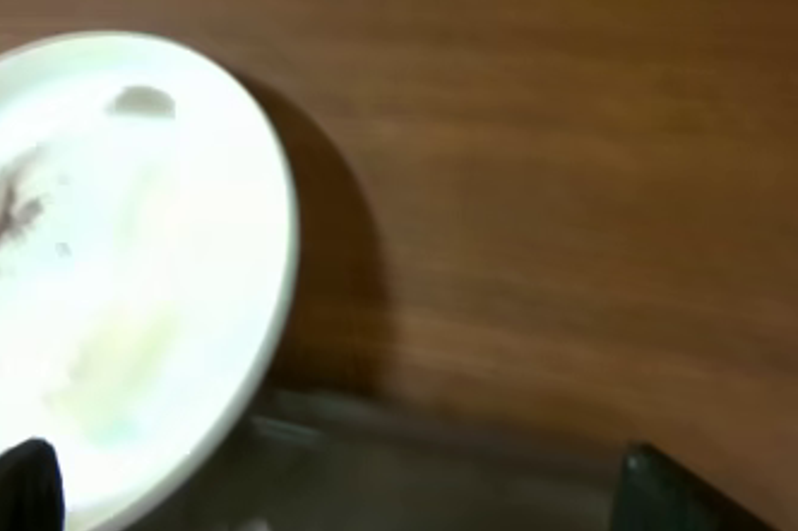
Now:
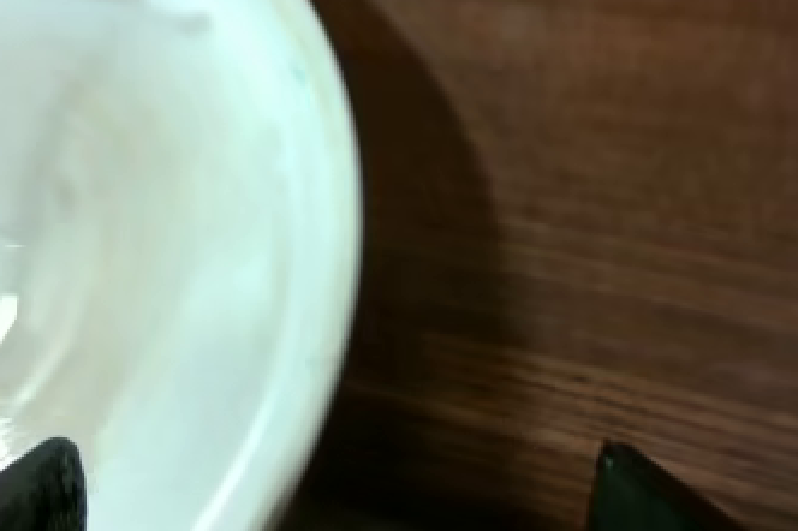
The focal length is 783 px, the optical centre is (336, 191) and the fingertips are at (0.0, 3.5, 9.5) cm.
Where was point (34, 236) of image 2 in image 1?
[121, 254]
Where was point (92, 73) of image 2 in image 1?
[152, 161]
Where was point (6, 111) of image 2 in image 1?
[102, 186]
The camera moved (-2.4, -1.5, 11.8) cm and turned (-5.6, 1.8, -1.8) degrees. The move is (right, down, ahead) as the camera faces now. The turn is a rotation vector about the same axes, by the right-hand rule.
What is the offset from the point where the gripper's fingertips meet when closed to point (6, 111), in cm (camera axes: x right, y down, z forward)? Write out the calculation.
In image 1: (102, 186)
Lens distortion: small
With the camera's turn undone = (102, 186) rotated by (5.6, -1.8, 1.8) degrees = (75, 101)
Parallax in x = 75 − 6 = 69 px
Pixels from centre = 75 − 336 = -261 px
Depth = (focal length × move right − pixels from centre × move ahead) ÷ parallax = (783 × (-2.4) − (-261) × 11.8) ÷ 69 = (-1879.2 − (-3079.8)) ÷ 69 = 1200.6 ÷ 69 = 17.4 cm
Right of the camera = (x − centre x) × depth ÷ focal length = (6 − 336) × 17.4 ÷ 783 = -7.3 cm
Down from the camera = (y − centre y) × depth ÷ focal length = (111 − 191) × 17.4 ÷ 783 = -1.8 cm
From the fingertips = (right, down, depth) − fingertips = (-7.3, -1.8, 17.4) − (0.0, 3.5, 9.5) = (-7.3, -5.3, 7.9) cm
Between the fingers? no
